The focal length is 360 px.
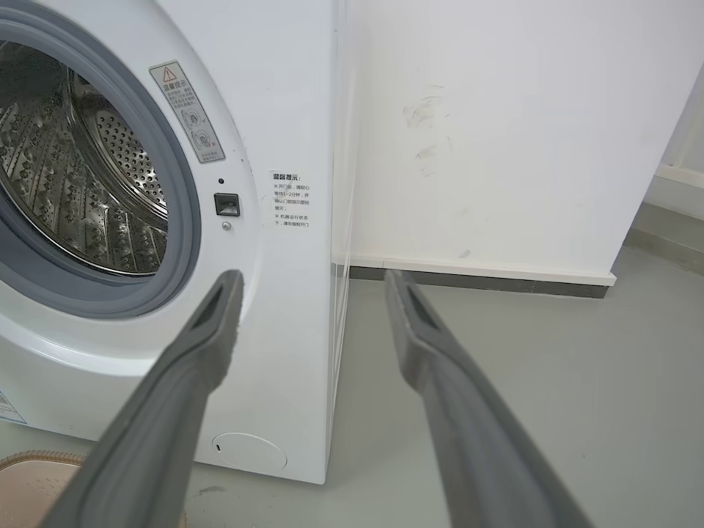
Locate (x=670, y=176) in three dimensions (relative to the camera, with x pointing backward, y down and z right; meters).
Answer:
(-1.248, -0.281, 1.016)

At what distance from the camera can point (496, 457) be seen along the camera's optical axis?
6.7 cm

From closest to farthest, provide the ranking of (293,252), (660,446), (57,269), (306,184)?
(306,184) → (293,252) → (57,269) → (660,446)

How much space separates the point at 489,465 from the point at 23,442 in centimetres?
84.0

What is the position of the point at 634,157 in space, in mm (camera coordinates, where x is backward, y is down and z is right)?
(-824, -227, 596)

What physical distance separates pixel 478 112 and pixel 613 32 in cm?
25.9

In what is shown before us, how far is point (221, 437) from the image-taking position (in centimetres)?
50.4

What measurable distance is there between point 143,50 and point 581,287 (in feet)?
3.537

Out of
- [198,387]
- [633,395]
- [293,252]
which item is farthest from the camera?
[633,395]

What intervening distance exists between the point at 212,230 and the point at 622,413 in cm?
81.2

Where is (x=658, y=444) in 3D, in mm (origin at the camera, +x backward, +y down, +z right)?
(-680, 316, 537)

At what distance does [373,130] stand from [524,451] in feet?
2.738

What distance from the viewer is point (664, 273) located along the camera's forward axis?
113.0 centimetres

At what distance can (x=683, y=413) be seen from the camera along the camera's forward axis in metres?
0.736

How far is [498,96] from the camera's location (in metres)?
0.778

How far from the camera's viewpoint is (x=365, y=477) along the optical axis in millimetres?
594

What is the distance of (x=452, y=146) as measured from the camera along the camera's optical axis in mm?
839

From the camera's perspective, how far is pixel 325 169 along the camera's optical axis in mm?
280

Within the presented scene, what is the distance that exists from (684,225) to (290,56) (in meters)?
1.511

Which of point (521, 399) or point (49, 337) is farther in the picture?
point (521, 399)

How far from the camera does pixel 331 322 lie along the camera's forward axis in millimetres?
387

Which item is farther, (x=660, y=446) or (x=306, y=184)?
(x=660, y=446)

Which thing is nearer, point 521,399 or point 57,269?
point 57,269
